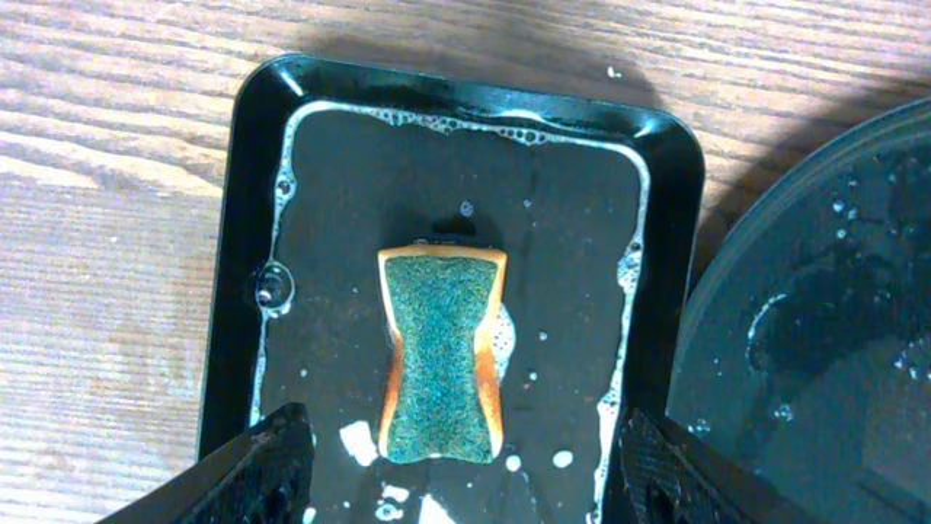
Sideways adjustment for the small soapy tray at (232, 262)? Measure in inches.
Left 4 inches.

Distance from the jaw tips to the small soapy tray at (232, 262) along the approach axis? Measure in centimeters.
10 centimeters.

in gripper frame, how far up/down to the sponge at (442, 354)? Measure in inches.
Down 2 inches.

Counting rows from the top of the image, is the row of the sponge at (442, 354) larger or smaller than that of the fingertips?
Smaller.

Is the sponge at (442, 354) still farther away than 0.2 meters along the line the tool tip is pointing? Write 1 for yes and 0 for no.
0

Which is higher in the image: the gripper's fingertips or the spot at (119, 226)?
The spot at (119, 226).

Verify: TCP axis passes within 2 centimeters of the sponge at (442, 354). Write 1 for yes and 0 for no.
0

